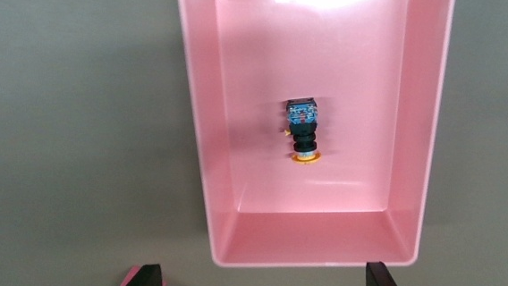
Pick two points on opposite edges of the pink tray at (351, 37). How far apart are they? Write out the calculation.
True size ~ 24.0 cm
Opposite edges: (194, 120), (436, 113)
Size in pixels = sqrt((436 - 194)**2 + (120 - 113)**2) = 242 px
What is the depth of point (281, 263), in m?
0.41
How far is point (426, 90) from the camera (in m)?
0.35
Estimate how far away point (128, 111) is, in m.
0.45
